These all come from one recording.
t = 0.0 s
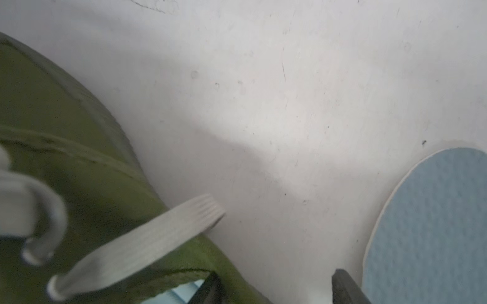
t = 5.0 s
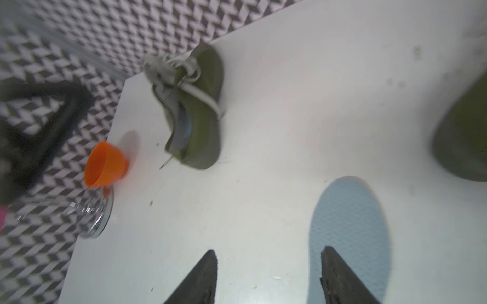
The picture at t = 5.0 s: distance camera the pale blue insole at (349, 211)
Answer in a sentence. From the look of it, the pale blue insole at (349, 211) is 18.8 cm from the camera.
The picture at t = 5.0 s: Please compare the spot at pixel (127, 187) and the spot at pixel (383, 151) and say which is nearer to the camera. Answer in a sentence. Of the spot at pixel (127, 187) and the spot at pixel (383, 151), the lower depth value goes to the spot at pixel (383, 151).
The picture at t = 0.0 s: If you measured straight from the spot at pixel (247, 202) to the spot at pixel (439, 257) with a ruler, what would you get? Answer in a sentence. In the real scene, the spot at pixel (247, 202) and the spot at pixel (439, 257) are separated by 10.7 cm, point to point.
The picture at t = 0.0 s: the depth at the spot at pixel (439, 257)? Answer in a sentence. The camera is separated from the spot at pixel (439, 257) by 10.3 cm.
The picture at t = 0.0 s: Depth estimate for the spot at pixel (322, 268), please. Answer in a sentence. Looking through the camera, the spot at pixel (322, 268) is about 11.2 cm away.
